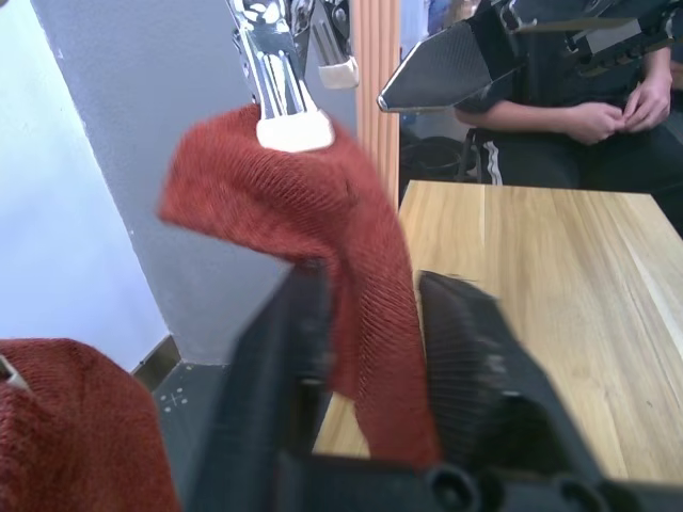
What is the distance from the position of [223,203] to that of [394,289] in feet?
0.136

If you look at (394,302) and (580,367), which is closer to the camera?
(394,302)

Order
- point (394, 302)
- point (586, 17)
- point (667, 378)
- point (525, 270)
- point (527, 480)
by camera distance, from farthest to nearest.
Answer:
point (525, 270)
point (667, 378)
point (586, 17)
point (394, 302)
point (527, 480)

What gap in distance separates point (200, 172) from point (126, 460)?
0.164 m

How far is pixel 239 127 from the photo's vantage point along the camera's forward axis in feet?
0.320

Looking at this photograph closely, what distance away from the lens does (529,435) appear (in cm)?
6.6

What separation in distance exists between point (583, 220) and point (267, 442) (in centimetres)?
58.8

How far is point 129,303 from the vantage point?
92.8 cm

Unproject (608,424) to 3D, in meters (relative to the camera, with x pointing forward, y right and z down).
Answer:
(0.312, 0.199, 0.126)

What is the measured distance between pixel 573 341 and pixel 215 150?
382 mm

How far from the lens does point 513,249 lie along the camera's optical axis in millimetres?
501

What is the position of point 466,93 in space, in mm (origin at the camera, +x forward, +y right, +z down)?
(161, 48, -62)

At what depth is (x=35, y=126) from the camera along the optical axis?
0.706 metres

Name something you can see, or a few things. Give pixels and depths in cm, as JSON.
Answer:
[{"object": "seated person", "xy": [576, 117], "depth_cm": 91.6}]

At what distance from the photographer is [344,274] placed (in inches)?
3.60

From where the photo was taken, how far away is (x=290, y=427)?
2.61 inches

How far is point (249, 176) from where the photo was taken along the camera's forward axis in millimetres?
89

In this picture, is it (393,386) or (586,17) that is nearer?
(393,386)
